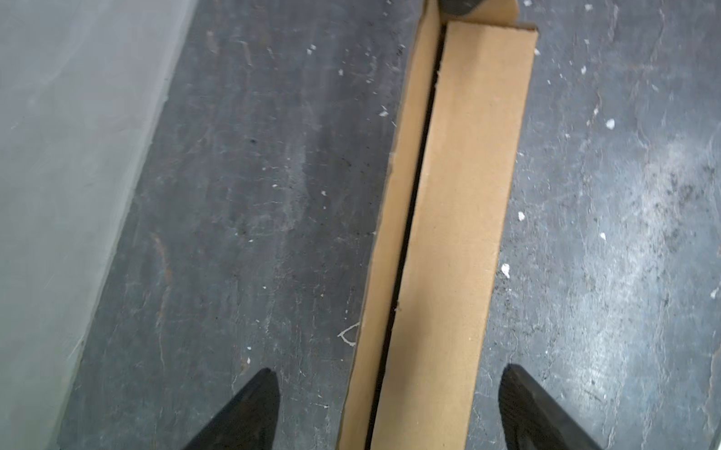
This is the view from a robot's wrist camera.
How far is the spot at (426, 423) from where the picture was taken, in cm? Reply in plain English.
The distance between the lens and the spot at (426, 423) is 15.1 centimetres.
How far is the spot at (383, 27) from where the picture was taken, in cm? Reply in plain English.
The distance between the lens and the spot at (383, 27) is 34.8 centimetres.
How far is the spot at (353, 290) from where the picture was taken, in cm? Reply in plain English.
The distance between the lens and the spot at (353, 290) is 35.3 centimetres.
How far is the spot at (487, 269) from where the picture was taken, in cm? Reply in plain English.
The distance between the lens and the spot at (487, 269) is 14.6 centimetres.
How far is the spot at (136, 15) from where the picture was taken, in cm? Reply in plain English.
The distance between the lens and the spot at (136, 15) is 43.5 centimetres.
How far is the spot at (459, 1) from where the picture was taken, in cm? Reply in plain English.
The distance between the lens and the spot at (459, 1) is 13.4 centimetres.
